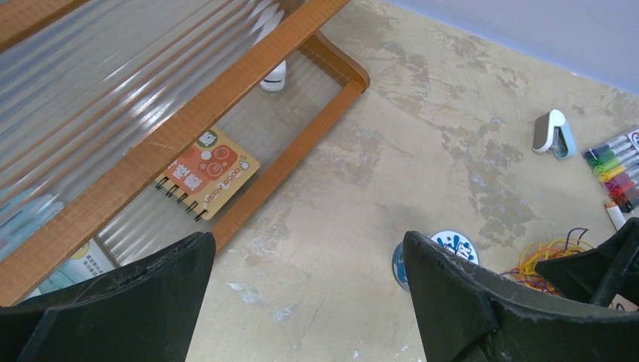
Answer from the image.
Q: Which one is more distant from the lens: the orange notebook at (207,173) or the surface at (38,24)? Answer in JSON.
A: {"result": "orange notebook at (207,173)"}
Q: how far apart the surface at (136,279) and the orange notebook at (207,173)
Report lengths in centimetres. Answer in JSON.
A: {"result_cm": 24.9}
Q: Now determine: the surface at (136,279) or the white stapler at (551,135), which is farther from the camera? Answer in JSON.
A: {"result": "white stapler at (551,135)"}
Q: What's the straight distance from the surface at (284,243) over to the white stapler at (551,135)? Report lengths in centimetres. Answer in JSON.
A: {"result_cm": 38.9}
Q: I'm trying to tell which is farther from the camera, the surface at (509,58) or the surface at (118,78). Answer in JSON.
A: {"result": "surface at (509,58)"}
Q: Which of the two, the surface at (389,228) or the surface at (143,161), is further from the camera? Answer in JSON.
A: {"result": "surface at (389,228)"}
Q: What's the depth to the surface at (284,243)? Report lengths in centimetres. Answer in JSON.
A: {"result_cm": 35.1}
